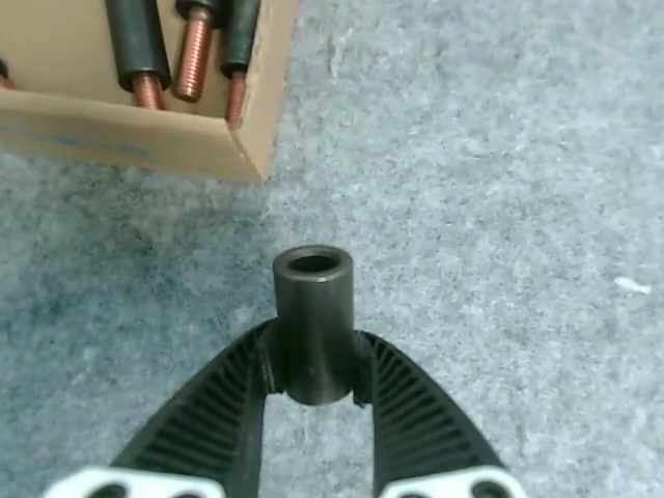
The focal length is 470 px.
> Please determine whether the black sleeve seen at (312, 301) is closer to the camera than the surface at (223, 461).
no
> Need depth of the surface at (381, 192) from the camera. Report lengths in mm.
171 mm
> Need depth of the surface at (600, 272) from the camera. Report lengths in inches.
6.5 in
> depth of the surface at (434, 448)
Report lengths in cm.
8.4 cm
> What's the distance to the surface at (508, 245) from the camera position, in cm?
16.8 cm
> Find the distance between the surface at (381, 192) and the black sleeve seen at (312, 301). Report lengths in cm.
7.7 cm
